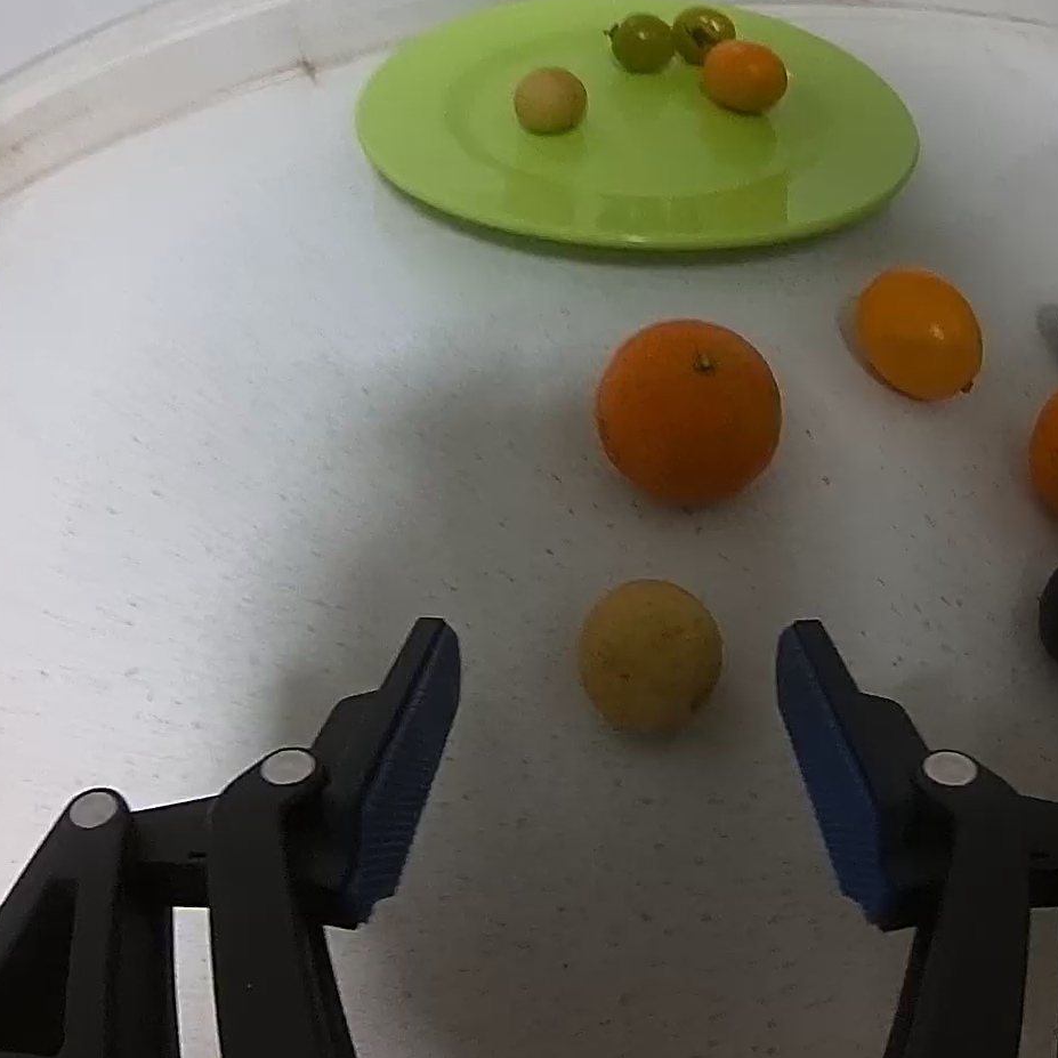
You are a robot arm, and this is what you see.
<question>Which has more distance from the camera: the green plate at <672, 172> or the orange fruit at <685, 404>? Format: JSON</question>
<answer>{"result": "green plate"}</answer>
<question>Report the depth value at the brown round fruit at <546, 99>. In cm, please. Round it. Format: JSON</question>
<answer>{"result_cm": 23}</answer>
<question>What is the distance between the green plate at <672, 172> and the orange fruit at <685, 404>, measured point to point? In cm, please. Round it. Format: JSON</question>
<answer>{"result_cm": 13}</answer>
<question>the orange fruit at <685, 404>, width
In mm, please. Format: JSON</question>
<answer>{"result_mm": 39}</answer>
